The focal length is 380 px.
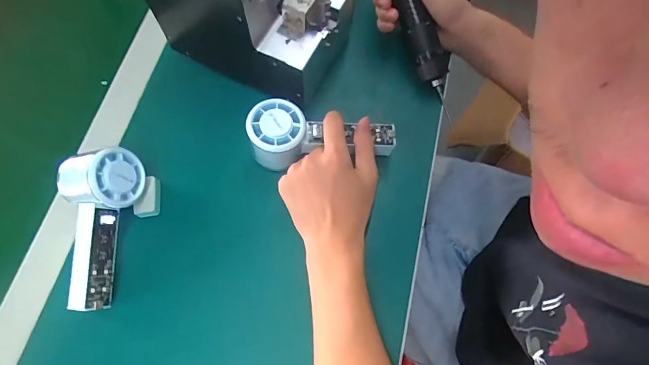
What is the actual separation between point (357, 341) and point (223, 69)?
0.313m

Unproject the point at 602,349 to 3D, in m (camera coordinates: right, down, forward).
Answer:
(0.151, 0.090, 0.206)

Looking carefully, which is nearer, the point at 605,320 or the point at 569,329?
the point at 605,320

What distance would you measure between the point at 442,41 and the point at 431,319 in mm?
351

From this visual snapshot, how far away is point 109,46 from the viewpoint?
3.309ft

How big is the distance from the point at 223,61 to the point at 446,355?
18.40 inches

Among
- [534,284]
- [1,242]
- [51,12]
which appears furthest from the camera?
[1,242]

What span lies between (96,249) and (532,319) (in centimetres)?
37.9

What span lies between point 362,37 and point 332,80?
0.080m

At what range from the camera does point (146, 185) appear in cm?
39.0

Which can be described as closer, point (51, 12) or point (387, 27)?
point (387, 27)

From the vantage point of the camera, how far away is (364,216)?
37.0 centimetres

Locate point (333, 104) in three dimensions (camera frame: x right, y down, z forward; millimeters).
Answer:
(11, -99, 483)

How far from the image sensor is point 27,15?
0.926m

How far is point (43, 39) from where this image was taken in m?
0.996

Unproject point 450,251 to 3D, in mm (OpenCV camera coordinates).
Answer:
(187, 102, 564)

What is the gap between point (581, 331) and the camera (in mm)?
227

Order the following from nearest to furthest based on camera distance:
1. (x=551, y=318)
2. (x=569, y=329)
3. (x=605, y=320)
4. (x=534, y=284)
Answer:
(x=605, y=320), (x=569, y=329), (x=551, y=318), (x=534, y=284)

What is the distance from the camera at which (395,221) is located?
1.461ft

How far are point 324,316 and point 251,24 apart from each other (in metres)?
0.293

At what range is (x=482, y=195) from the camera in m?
0.612

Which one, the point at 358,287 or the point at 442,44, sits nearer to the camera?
the point at 358,287

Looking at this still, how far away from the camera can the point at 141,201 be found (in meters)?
0.384
